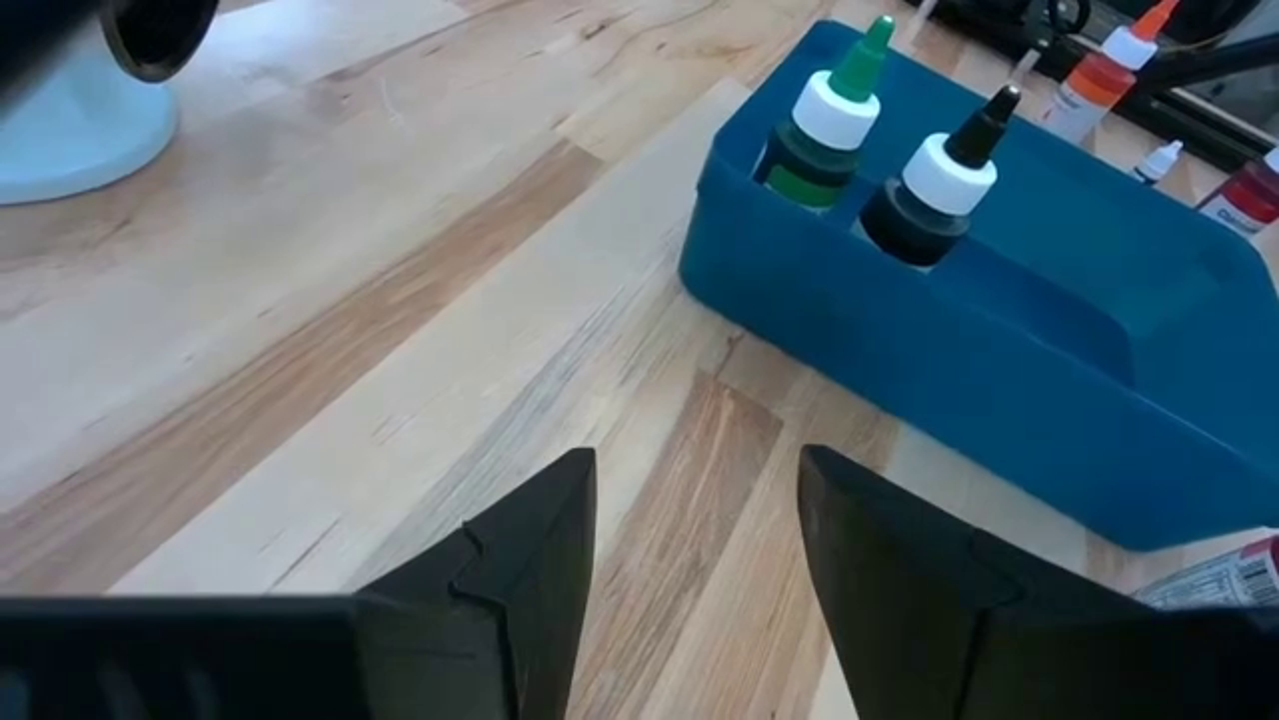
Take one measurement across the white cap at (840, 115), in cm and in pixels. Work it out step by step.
True size ≈ 2.6 cm
Endpoints: (802, 94), (868, 131)
Apparent size = √((868 - 802)² + (131 - 94)²) = 76 px
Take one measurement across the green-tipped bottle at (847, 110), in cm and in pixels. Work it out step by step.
True size ≈ 2.6 cm
Endpoints: (804, 89), (872, 123)
Apparent size = √((872 - 804)² + (123 - 89)²) = 76 px
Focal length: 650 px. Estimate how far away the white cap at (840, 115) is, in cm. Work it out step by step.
Distance = focal length × true size / apparent size = 650 × 2.6 / 76 = 22.2 cm
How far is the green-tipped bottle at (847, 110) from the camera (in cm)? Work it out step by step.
Distance = focal length × true size / apparent size = 650 × 2.6 / 76 = 22.2 cm
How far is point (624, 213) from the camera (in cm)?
30.6
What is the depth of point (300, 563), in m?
0.178
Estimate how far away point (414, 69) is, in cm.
32.7
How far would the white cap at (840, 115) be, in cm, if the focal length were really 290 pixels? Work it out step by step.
Distance = focal length × true size / apparent size = 290 × 2.6 / 76 = 9.9 cm
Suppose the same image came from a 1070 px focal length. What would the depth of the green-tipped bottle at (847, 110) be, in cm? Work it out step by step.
Distance = focal length × true size / apparent size = 1070 × 2.6 / 76 = 36.6 cm
